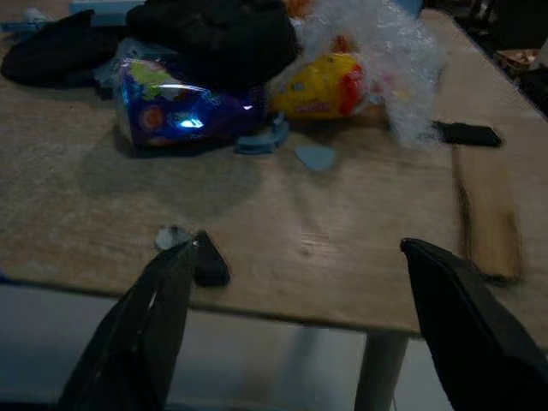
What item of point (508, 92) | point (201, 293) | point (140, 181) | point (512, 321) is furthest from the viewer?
point (508, 92)

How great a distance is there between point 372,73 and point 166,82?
0.464ft

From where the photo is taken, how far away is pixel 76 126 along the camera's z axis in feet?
0.841

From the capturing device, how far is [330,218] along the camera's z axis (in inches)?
8.19

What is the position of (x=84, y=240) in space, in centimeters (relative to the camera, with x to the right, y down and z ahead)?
(-9.9, 1.9, 18.2)

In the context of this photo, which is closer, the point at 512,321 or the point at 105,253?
the point at 512,321

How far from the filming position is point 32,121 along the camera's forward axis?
259 mm

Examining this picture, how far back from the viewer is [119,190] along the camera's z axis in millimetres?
210

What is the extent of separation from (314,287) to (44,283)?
0.419 feet

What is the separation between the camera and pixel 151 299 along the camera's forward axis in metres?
0.075

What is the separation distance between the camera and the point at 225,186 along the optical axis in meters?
0.221

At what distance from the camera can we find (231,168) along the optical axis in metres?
0.235

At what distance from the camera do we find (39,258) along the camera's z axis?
0.564 feet

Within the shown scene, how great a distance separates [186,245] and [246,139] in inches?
6.44

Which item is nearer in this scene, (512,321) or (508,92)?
(512,321)

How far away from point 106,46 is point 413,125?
10.60 inches

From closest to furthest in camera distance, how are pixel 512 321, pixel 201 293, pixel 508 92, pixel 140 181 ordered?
pixel 512 321 < pixel 201 293 < pixel 140 181 < pixel 508 92

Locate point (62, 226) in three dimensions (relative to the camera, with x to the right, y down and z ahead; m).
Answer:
(-0.113, 0.012, 0.187)

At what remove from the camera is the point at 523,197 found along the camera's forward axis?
0.228 meters

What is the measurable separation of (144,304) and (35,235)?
14.4 centimetres

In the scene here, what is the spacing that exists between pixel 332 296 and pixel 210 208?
87mm

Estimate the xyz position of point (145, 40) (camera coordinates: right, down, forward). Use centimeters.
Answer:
(-10.7, -13.6, 28.9)

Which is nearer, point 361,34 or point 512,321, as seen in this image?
point 512,321
